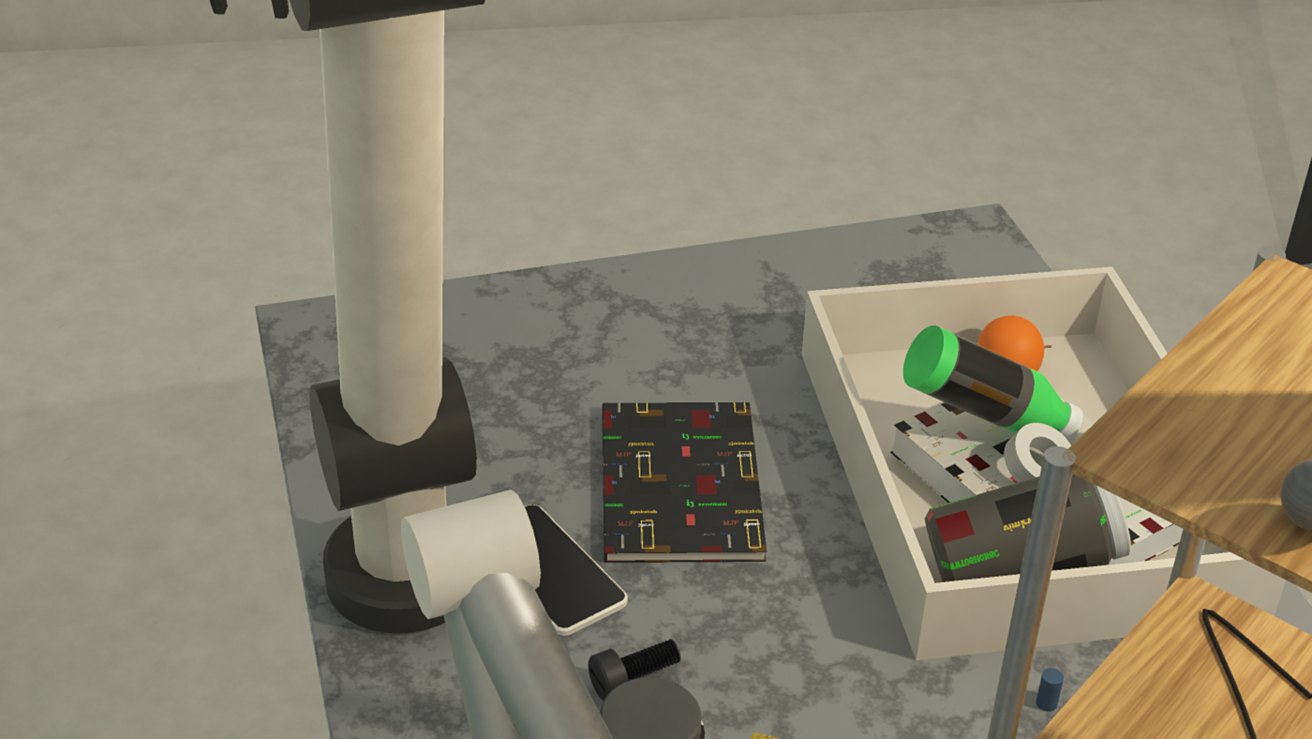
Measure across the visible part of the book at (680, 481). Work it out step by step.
True size ≈ 13.5 cm
Opposite edges: (603, 483), (758, 481)
Size in the image = √((758 − 603)² + (483 − 481)²) = 155 px
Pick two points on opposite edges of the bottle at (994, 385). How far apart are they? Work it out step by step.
True size ≈ 5.4 cm
Opposite edges: (981, 417), (1007, 358)
Size in the image = √((1007 − 981)² + (417 − 358)²) = 64 px
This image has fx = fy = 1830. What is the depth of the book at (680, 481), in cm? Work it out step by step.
Depth = focal length × true size / size in the image = 1830 × 13.5 / 155 = 159.4 cm
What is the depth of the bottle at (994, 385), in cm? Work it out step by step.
Depth = focal length × true size / size in the image = 1830 × 5.4 / 64 = 154.4 cm
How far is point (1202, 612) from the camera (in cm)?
113.5
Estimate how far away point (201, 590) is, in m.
2.580
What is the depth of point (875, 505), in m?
1.524
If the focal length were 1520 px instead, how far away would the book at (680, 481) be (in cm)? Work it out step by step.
Depth = focal length × true size / size in the image = 1520 × 13.5 / 155 = 132.4 cm
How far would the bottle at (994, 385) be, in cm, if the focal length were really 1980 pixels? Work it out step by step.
Depth = focal length × true size / size in the image = 1980 × 5.4 / 64 = 167.1 cm
